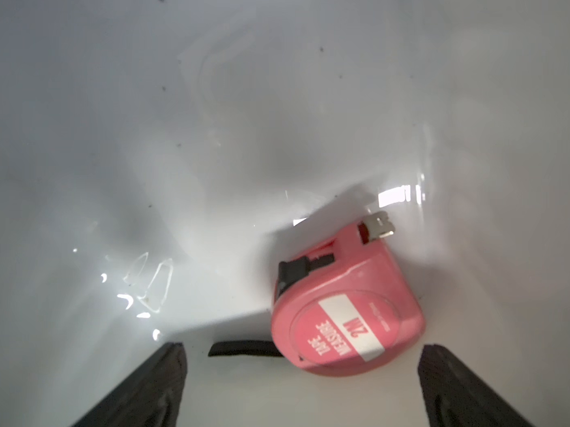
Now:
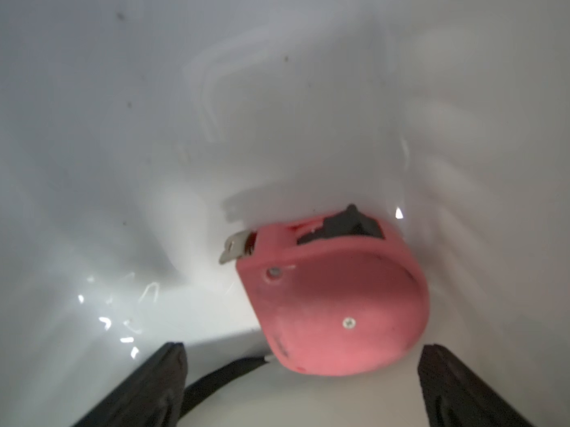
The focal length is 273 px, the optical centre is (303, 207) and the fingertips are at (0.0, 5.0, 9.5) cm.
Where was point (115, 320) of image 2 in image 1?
[135, 298]
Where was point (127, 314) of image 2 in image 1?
[144, 292]
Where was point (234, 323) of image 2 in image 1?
[242, 306]
